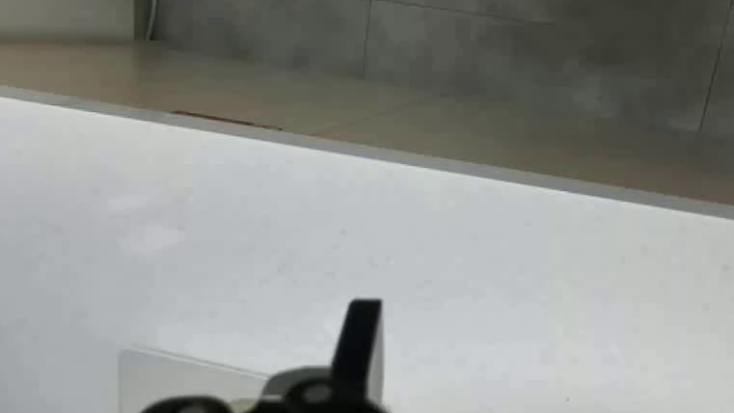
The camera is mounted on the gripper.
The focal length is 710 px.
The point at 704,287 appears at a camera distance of 39 cm.
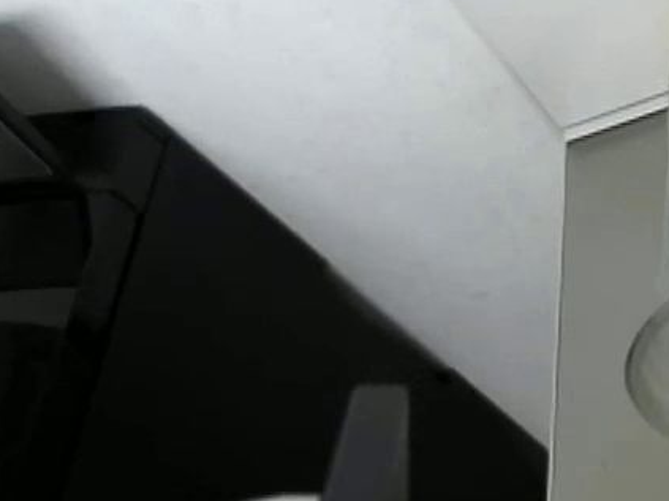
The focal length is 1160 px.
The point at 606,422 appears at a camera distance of 31 cm.
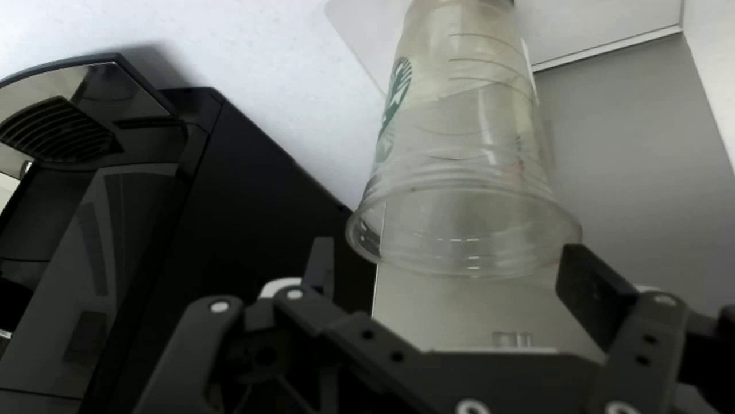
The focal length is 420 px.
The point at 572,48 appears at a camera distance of 26 cm.
